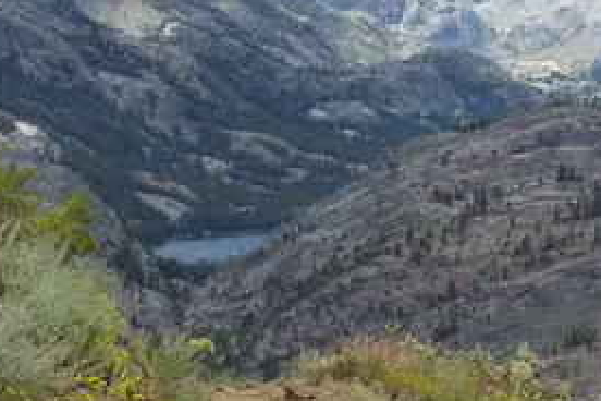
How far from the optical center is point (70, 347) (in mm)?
11265

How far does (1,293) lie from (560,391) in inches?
384

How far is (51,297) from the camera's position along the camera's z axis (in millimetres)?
11283

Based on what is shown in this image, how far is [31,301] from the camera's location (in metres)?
11.1

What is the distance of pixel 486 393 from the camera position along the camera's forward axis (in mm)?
17749

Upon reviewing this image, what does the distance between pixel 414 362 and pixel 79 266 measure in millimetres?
6628

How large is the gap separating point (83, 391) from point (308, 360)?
9.40m

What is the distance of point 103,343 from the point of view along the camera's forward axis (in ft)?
39.5

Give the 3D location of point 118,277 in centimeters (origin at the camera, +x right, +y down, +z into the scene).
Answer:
(-238, 102, 1472)

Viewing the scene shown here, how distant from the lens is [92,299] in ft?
41.0

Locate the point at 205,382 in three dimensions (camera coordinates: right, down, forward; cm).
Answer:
(-133, 259, 1581)

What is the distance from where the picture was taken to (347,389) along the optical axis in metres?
16.6

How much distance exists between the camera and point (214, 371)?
1906cm

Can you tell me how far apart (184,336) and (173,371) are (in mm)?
1247

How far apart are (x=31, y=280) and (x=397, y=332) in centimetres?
900

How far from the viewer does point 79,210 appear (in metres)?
17.5

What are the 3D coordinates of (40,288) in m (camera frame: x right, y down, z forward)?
(-2.64, 0.90, 11.47)
